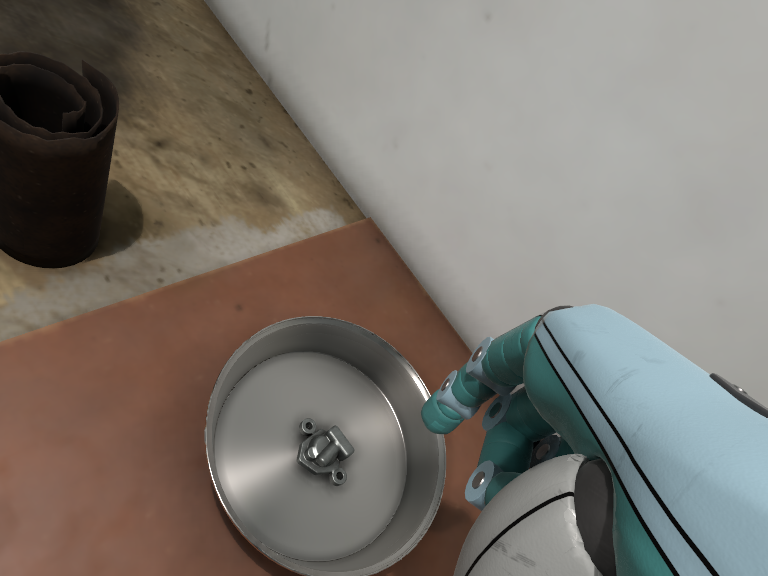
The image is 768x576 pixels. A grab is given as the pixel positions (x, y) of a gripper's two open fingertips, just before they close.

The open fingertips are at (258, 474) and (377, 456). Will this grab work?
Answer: Yes

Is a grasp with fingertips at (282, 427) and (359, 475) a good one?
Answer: Yes

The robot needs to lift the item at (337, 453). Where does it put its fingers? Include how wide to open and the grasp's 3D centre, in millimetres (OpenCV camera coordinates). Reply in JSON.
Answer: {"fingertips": [[304, 491], [335, 419]], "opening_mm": 49, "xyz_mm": [-38, 100, 302]}

